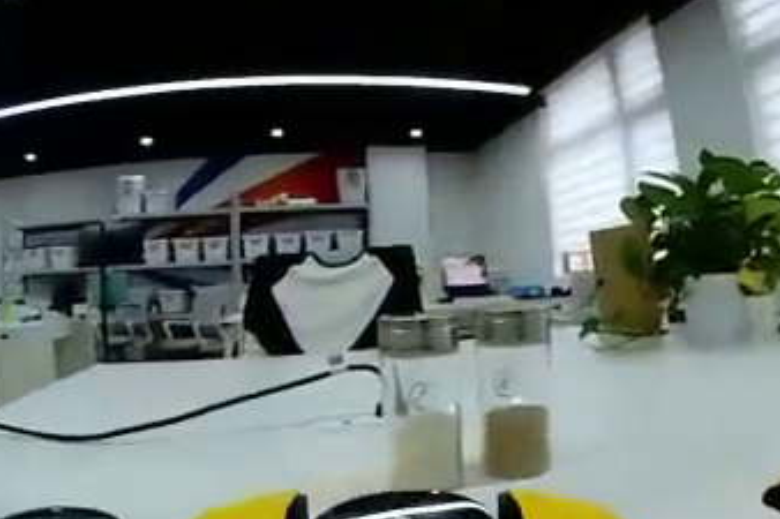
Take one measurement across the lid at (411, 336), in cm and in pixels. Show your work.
True size ≈ 4.9 cm
Edges: (379, 336), (455, 336)
Apparent size = 455 - 379 = 76 px
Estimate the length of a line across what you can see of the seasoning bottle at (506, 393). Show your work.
True size ≈ 5.0 cm
Edges: (478, 393), (548, 393)
Apparent size = 548 - 478 = 70 px
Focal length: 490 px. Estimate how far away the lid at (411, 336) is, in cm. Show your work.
Depth = focal length × true size / apparent size = 490 × 4.9 / 76 = 31.6 cm
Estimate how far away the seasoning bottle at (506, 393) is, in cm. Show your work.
Depth = focal length × true size / apparent size = 490 × 5.0 / 70 = 35.0 cm
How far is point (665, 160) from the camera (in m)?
2.83
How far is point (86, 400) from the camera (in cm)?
58.4
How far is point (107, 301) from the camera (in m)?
3.13
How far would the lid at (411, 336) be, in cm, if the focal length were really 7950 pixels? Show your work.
Depth = focal length × true size / apparent size = 7950 × 4.9 / 76 = 512.6 cm
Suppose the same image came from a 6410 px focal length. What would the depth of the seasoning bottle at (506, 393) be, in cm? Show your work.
Depth = focal length × true size / apparent size = 6410 × 5.0 / 70 = 457.9 cm
